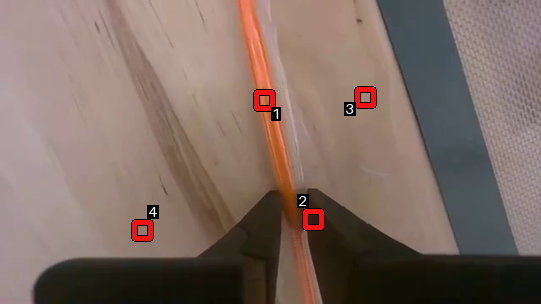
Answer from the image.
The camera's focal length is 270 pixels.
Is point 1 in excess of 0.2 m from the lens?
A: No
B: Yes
A
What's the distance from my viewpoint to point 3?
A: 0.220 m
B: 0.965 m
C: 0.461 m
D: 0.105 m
D
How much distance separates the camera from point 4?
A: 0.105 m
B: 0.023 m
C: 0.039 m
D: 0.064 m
A
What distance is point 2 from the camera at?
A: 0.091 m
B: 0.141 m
A
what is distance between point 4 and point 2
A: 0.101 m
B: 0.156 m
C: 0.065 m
C
